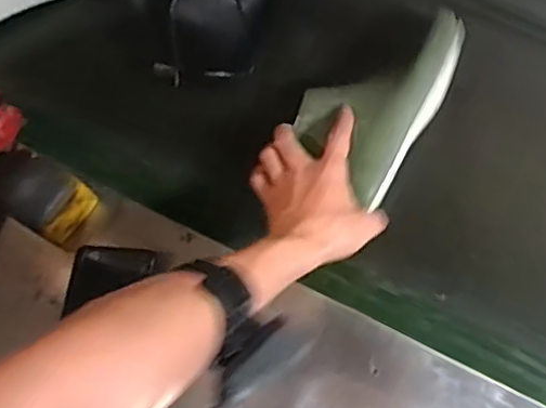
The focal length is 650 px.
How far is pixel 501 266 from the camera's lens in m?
0.659

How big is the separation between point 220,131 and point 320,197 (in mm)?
240

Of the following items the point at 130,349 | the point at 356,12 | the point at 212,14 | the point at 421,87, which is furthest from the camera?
the point at 356,12

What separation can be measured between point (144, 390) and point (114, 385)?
0.076ft

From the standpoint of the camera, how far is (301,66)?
767mm

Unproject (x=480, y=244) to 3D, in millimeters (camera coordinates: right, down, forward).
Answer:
(223, 43, 676)

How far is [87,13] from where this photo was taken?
88.2cm

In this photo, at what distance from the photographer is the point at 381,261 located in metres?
0.671

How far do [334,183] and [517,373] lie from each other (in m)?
0.263

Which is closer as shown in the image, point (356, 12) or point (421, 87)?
point (421, 87)

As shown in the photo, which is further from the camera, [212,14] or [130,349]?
[212,14]

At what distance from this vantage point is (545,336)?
615mm

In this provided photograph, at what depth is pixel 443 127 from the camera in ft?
2.446

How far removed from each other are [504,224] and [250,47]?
342 mm

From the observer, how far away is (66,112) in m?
0.915

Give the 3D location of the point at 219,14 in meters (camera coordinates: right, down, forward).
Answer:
(-0.054, -0.198, 0.690)

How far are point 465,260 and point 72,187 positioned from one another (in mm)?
393

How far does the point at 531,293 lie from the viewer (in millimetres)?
637

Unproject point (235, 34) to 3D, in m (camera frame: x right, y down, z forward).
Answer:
(-0.038, -0.184, 0.711)

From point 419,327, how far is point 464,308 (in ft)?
0.165

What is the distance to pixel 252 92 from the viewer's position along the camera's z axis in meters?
0.756

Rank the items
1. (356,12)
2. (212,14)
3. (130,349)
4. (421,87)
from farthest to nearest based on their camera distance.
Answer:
1. (356,12)
2. (212,14)
3. (421,87)
4. (130,349)

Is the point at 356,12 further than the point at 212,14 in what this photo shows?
Yes
